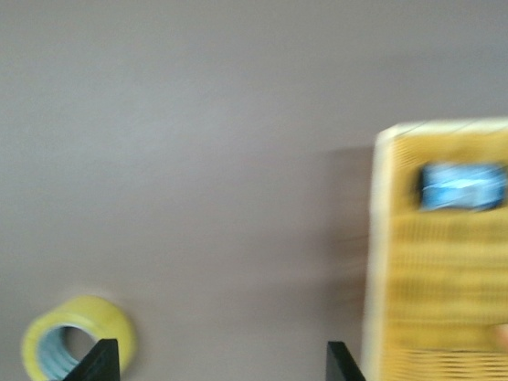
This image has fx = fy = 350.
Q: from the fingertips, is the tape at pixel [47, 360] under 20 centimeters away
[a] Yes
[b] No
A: [b] No
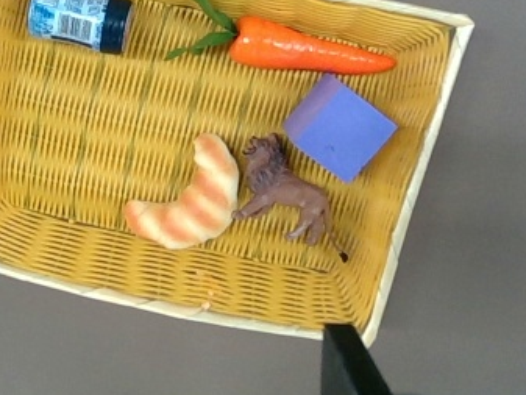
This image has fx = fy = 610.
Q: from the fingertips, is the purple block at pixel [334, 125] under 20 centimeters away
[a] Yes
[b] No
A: [b] No
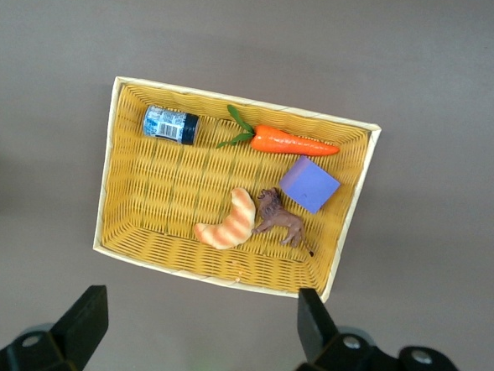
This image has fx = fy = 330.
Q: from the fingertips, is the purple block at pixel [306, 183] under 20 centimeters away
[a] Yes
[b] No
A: [b] No
